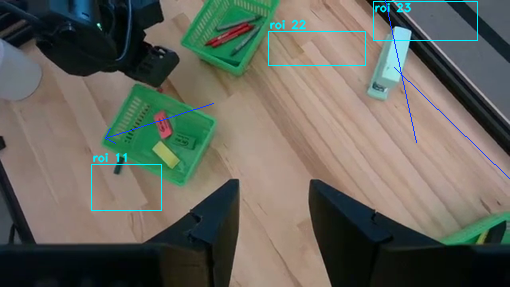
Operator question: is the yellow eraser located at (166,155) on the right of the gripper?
No.
